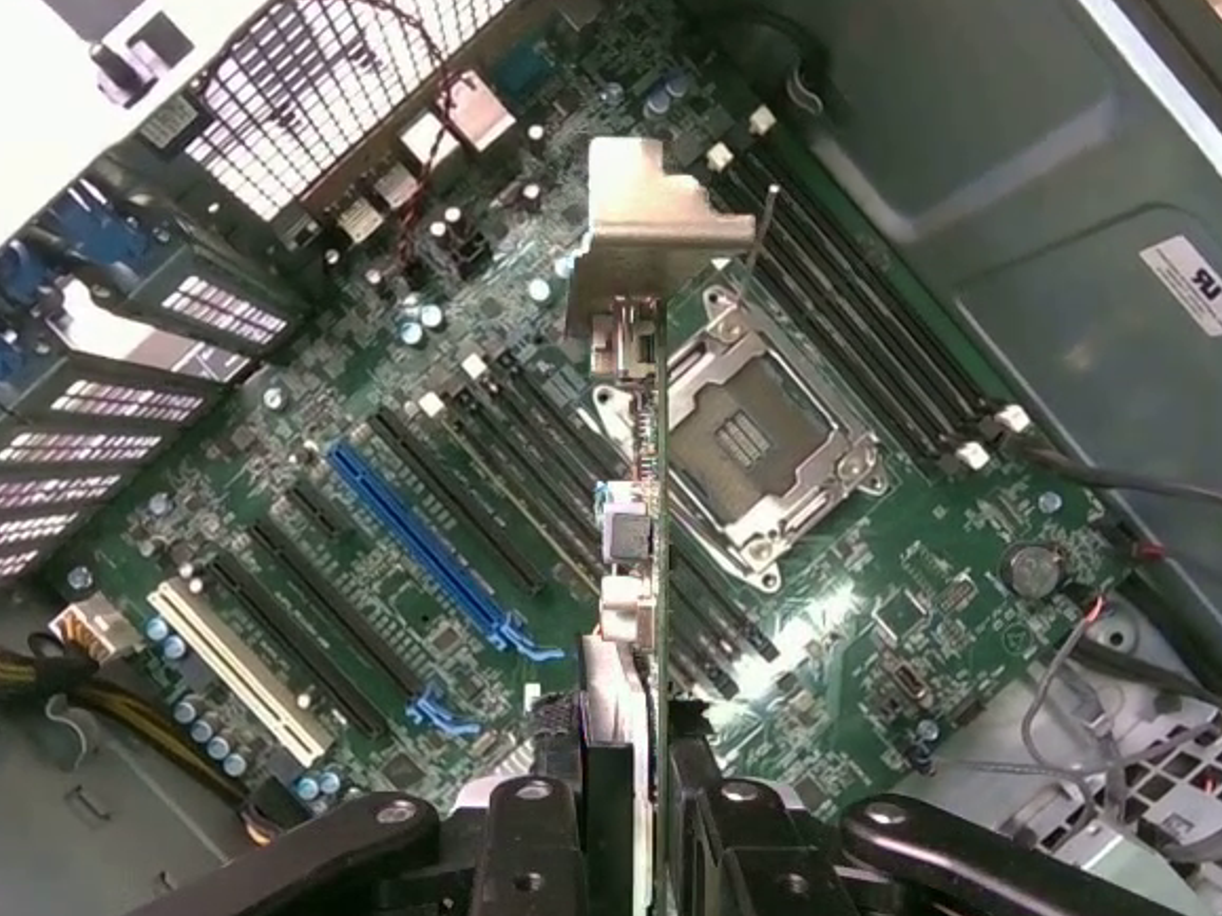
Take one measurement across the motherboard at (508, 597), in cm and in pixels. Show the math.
Physical span ≈ 30.6 cm
Opposite edges: (297, 793), (887, 247)
Span in the image = √((887 − 297)² + (793 − 247)²) = 804 px
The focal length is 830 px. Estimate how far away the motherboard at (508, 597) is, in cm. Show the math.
Distance from the camera = focal length × physical span ÷ span in the image = 830 × 30.6 ÷ 804 = 31.6 cm
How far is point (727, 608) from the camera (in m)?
0.315
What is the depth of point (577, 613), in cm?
31.7
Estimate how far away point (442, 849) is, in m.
0.104
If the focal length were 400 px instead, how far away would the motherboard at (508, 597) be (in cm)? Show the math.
Distance from the camera = focal length × physical span ÷ span in the image = 400 × 30.6 ÷ 804 = 15.2 cm
